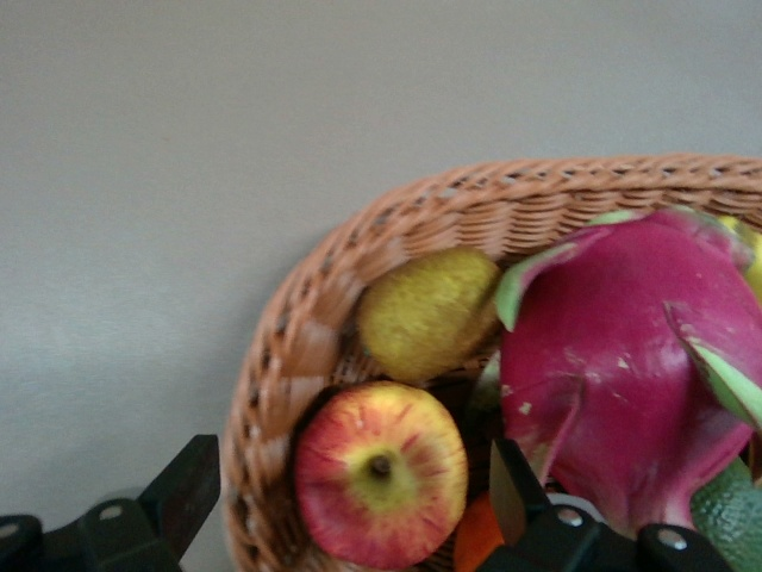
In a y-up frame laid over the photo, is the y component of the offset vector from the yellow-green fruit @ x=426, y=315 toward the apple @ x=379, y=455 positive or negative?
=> Negative
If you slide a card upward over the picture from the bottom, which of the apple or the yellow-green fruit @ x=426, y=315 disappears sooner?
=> The apple
